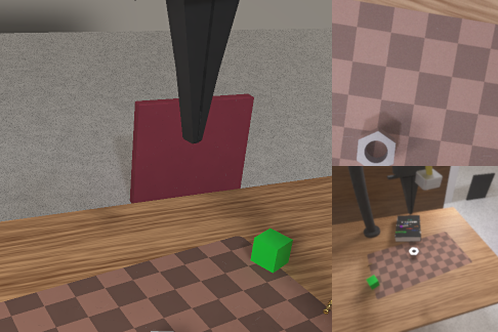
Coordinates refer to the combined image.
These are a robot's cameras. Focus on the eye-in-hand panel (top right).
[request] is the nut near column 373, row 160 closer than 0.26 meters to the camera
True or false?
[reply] False
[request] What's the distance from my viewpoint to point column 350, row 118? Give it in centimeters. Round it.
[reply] 35 centimeters
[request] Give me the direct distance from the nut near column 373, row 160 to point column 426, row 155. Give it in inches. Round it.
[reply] 2 inches
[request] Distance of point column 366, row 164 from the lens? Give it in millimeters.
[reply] 335 millimeters
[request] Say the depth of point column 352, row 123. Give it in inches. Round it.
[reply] 14 inches
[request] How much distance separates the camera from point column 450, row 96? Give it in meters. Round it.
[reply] 0.36 meters
